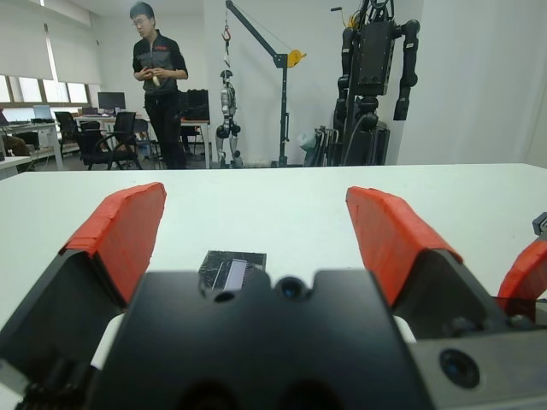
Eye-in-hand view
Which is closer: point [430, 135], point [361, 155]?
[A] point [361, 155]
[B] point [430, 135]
A

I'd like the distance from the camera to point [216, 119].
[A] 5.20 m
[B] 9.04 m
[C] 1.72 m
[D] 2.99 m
D

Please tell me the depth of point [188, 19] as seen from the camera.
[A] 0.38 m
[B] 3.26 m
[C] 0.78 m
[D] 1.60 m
B

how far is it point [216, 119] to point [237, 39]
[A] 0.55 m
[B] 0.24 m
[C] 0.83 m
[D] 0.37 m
C

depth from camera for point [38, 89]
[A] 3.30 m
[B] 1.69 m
A

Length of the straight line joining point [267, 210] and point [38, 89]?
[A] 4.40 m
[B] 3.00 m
A

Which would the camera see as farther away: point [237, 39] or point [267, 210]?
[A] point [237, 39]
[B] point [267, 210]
A

